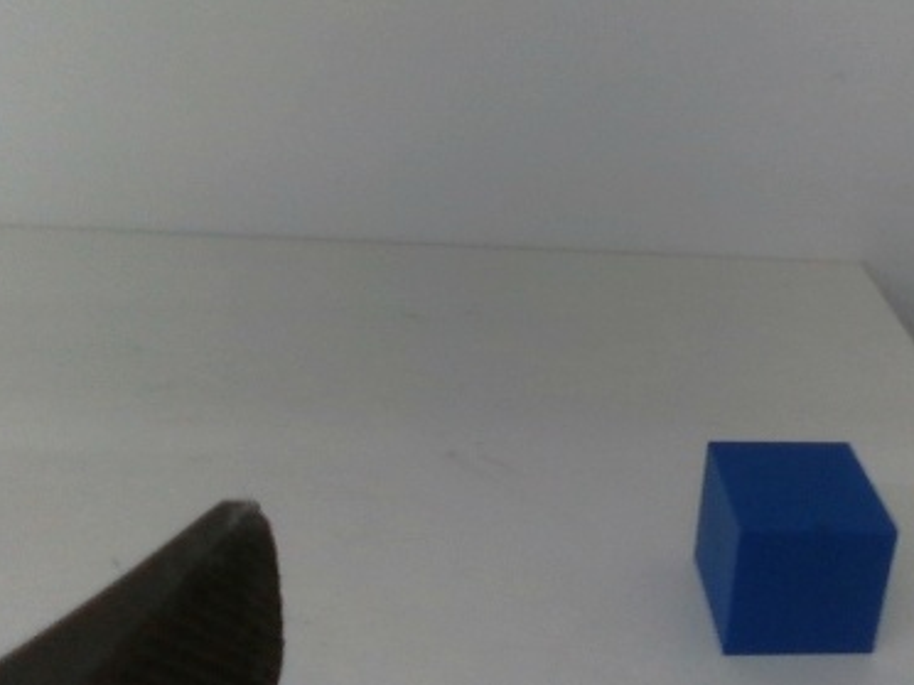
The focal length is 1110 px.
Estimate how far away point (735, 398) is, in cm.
51.1
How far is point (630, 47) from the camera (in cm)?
60.9
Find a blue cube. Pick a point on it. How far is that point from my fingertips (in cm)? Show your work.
Where the fingertips would meet: pixel (615, 585), depth ≈ 11.9 cm
Blue cube: pixel (794, 546), depth ≈ 33.4 cm
Ahead = object depth - fingertip depth = 33.4 - 11.9 = 21.5 cm
Right of the fingertips ≈ 6.7 cm
Down from the fingertips ≈ 4.6 cm
Distance = √(ahead² + right² + down²) = √(21.5² + 6.7² + 4.6²) = 23.0 cm
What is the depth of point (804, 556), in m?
0.336
